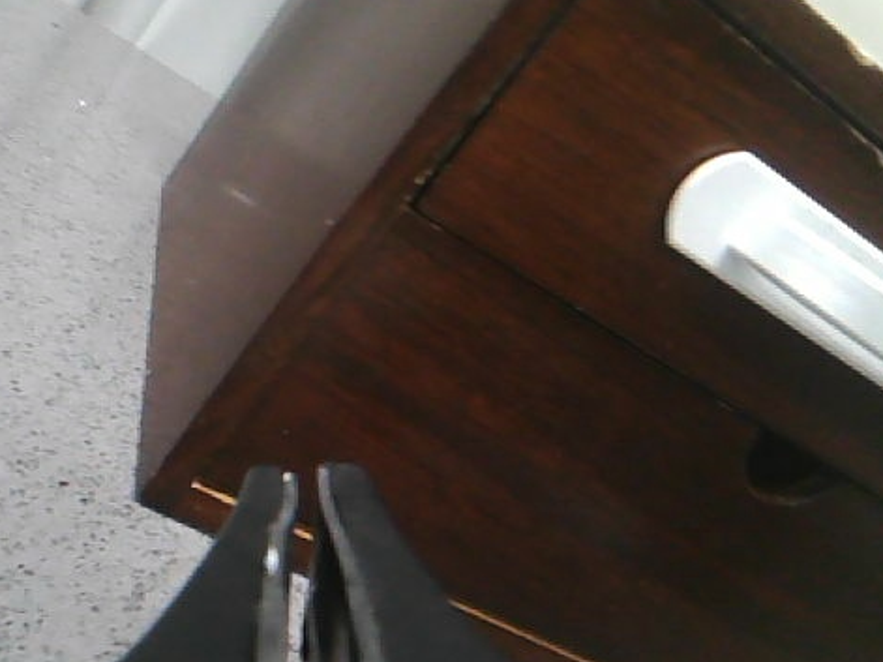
The lateral shift required before the jaws line up with the drawer at (561, 477) is 7.7 cm right.
Depth-wise, along the approach, the drawer at (561, 477) lies in front of the fingers by 14.0 cm.
